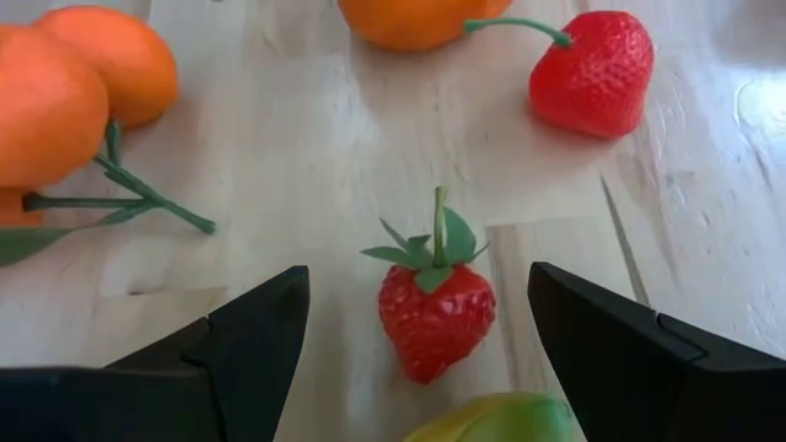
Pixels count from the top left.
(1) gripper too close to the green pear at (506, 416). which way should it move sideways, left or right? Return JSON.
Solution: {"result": "left"}
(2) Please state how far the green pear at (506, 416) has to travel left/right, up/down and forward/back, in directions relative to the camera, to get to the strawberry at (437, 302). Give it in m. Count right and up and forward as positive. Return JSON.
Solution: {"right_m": -0.015, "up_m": 0.025, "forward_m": 0.009}
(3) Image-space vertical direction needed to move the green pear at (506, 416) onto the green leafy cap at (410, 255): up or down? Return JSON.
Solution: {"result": "up"}
